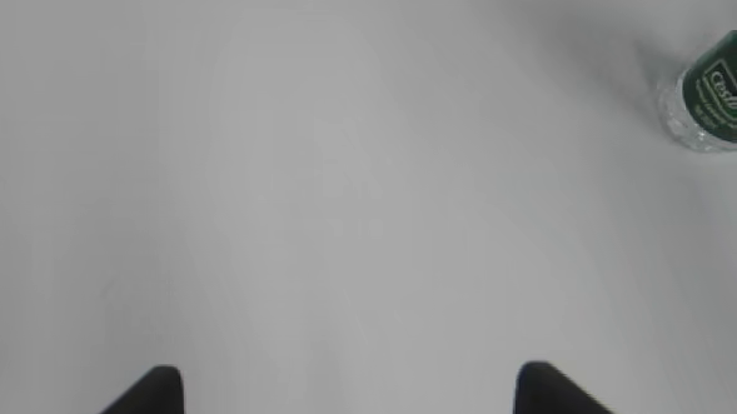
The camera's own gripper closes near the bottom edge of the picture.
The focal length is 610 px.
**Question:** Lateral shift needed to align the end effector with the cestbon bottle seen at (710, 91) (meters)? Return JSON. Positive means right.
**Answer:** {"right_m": 0.208}

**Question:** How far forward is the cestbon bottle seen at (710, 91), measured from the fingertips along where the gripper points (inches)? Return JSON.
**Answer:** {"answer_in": 10.2}

